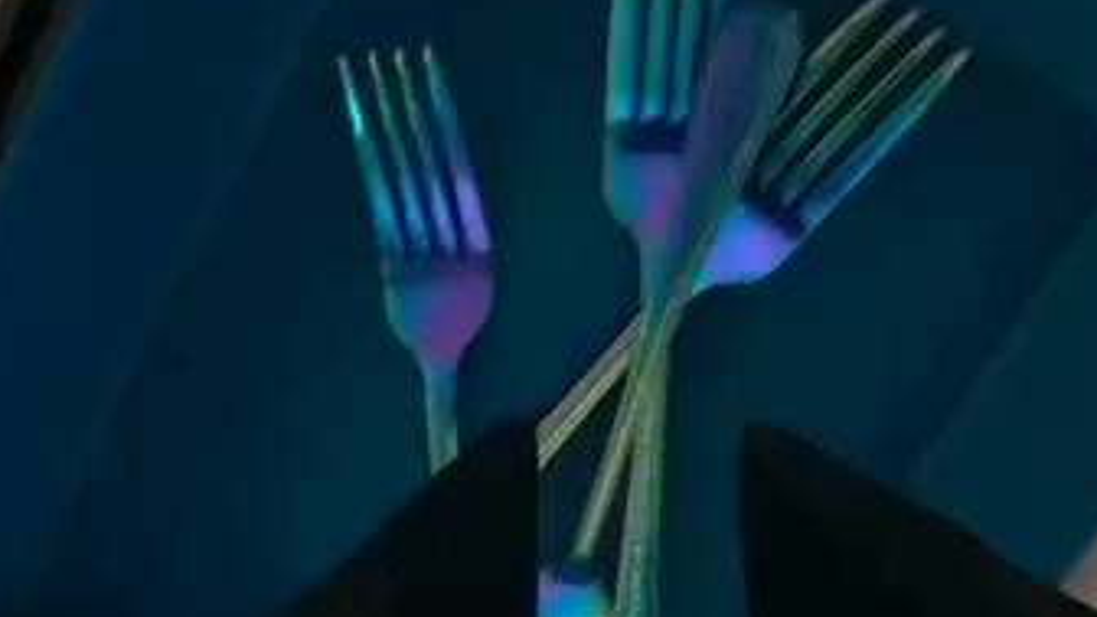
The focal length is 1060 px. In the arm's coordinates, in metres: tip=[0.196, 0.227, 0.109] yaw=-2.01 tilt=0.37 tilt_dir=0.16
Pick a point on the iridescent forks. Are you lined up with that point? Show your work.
Iridescent forks: at (667, 187)
Spot straight below the gripper: (739, 354)
Error right in the picture ~ -0.015 m
Error up in the picture ~ 0.036 m
Picture right, in the arm's axes = (cos(yaw), sin(yaw)) = (cos(-2.01), sin(-2.01)) = (-0.425, -0.905)
Picture up, in the arm's axes = (-sin(yaw), cos(yaw)) = (0.905, -0.425)
Move = error right * picture right + error up * picture up = -0.015 * (-0.425, -0.905) + 0.036 * (0.905, -0.425) = (0.039, -0.002) m
Goal = tip + move = (0.196, 0.227) + (0.039, -0.002) = (0.235, 0.225) m
Length of the move = sqrt(0.039**2 + (-0.002)**2) = 0.039 m
Lined up (within 0.02 m)? 0.039 >= 0.02, so no
